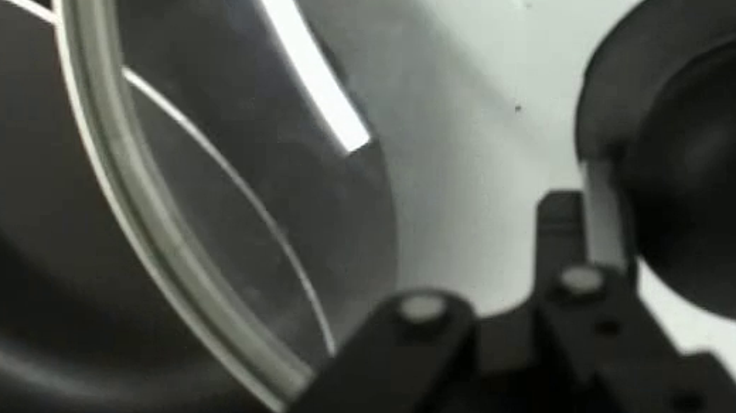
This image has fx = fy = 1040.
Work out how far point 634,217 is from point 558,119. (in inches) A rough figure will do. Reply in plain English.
The direct distance between point 634,217 and point 558,119 works out to 8 in.
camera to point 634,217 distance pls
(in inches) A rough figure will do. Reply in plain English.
The range from the camera to point 634,217 is 6 in.
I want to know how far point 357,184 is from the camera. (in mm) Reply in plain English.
The depth of point 357,184 is 381 mm.
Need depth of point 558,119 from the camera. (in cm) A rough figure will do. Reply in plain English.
In this image, the depth of point 558,119 is roughly 36 cm.
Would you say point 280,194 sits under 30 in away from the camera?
Yes.
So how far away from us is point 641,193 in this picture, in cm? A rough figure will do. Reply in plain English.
The distance between the lens and point 641,193 is 16 cm.
